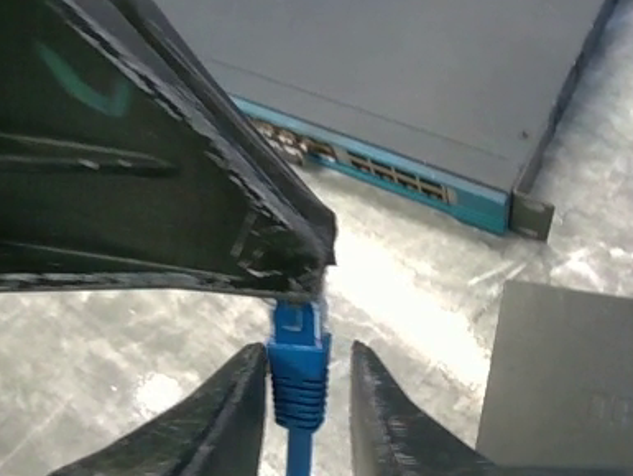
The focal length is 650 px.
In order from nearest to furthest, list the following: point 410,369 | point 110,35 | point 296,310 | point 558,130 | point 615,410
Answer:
point 110,35 < point 296,310 < point 615,410 < point 410,369 < point 558,130

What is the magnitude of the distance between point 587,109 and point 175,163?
11.53 inches

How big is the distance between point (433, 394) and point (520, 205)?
10.0cm

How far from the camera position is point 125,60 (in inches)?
4.22

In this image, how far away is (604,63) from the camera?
1.171 feet

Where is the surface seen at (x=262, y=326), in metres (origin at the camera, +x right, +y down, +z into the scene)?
(-0.029, 0.048, 0.347)

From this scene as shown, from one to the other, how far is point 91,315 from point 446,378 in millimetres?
207

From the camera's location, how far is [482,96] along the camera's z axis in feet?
1.043

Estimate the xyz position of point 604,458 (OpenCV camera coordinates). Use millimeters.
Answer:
(119, 91, 259)

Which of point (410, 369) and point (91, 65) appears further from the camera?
point (410, 369)

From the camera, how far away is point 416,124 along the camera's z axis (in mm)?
321

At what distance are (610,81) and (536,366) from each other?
0.170 metres

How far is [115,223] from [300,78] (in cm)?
24.2

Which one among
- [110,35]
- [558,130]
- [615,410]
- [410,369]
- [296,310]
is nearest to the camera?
[110,35]

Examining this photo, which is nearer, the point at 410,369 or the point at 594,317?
the point at 594,317

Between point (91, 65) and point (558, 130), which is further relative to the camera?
point (558, 130)

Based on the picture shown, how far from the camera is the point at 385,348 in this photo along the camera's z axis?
32.6 cm

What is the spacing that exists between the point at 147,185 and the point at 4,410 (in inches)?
12.16

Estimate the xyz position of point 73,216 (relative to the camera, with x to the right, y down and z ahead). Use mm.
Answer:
(-46, -4, 124)

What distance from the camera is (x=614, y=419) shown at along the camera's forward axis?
0.866 ft

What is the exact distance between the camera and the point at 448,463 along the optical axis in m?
0.080

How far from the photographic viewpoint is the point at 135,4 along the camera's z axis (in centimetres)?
11.9

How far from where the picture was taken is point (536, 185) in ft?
1.114
